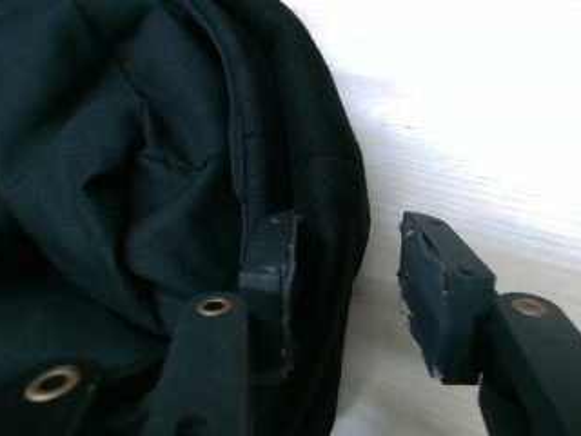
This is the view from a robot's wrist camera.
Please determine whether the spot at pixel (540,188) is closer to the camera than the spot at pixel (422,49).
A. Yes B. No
A.
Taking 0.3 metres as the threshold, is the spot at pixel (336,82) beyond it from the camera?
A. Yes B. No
B.
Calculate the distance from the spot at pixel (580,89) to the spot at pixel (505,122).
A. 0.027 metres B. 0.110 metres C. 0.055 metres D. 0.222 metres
A.
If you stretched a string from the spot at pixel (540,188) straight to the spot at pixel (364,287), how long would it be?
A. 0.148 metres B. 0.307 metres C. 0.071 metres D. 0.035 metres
C.
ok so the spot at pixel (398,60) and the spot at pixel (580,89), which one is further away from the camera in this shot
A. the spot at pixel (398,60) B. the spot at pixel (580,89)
A.
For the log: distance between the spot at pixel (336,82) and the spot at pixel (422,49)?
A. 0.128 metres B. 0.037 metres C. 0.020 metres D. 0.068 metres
B.
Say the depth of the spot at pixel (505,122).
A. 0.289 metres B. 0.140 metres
B.
